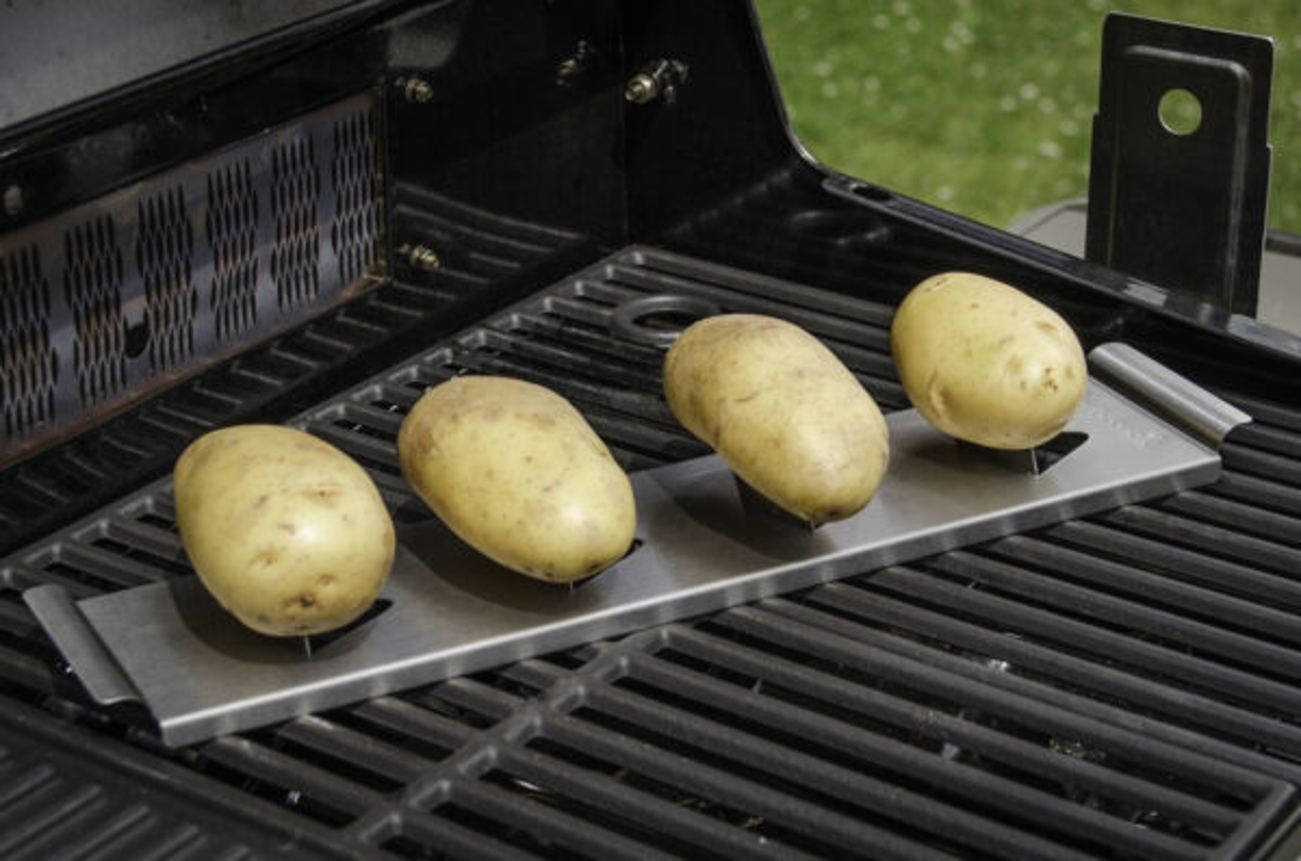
How far away does the potato at [519, 478] sit from the point where this was shot? In cm, please. Digits only.
98.4
What's the depth of the black metal bracket in this frame? In cm, please. Digits only.
121.4
Would a 20cm slot accommodate the black metal bracket widthwise?
Yes
Does a 4.1cm opening suffice to grasp the potato at [519, 478] across its width?
No
